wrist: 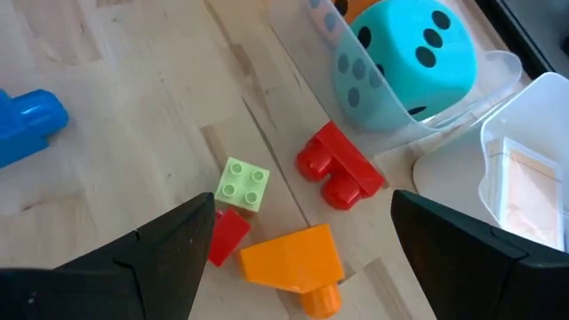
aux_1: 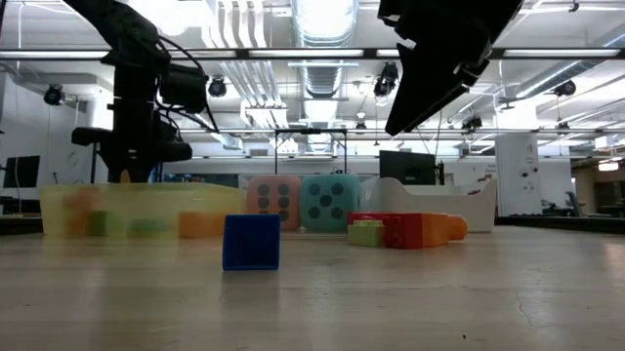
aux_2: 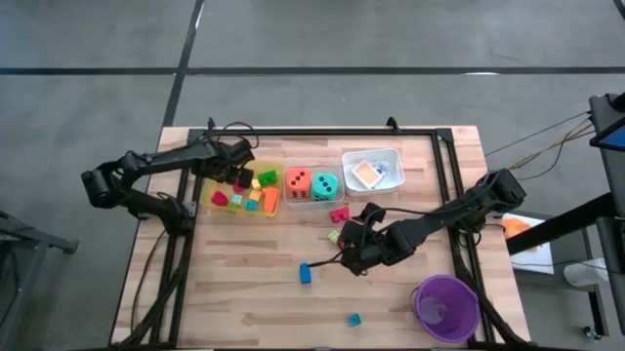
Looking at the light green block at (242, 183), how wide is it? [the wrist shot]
The light green block at (242, 183): about 0.031 metres.
